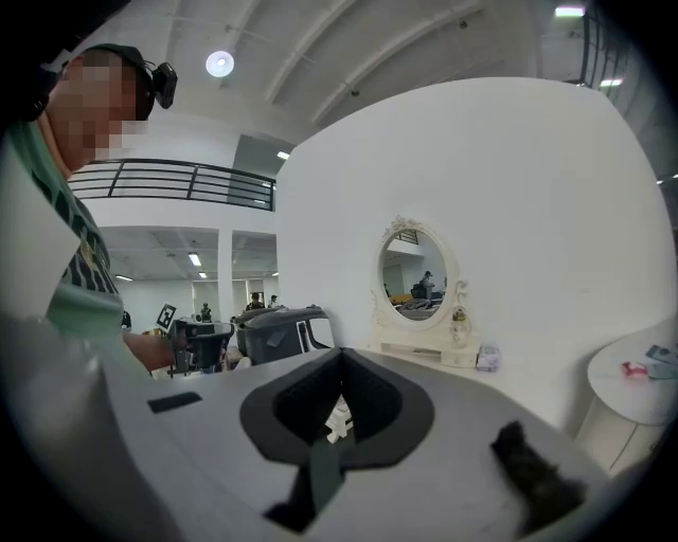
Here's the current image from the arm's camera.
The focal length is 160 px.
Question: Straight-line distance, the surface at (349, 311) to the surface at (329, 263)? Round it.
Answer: 50 cm

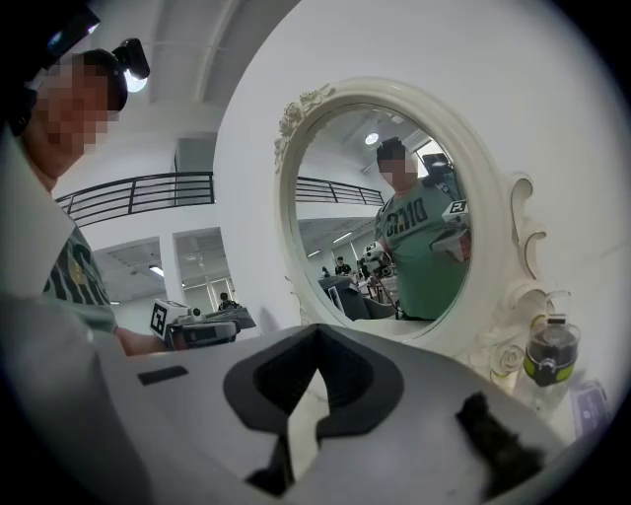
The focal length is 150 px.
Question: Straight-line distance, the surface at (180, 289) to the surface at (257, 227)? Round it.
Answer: 203 cm

